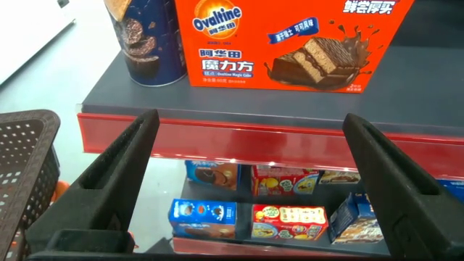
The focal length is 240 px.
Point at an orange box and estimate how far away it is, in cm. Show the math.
Location: (291, 44)
Edges: (183, 46), (387, 46)
Size in the image = 387 − 183 = 204 px
True size ≈ 17.8 cm
Depth = focal length × true size ÷ size in the image = 240 × 17.8 ÷ 204 = 20.9 cm
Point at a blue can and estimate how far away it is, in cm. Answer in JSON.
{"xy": [143, 18], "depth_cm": 19.9}
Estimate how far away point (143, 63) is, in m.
0.23
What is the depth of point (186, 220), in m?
0.48
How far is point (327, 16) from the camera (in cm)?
18.7
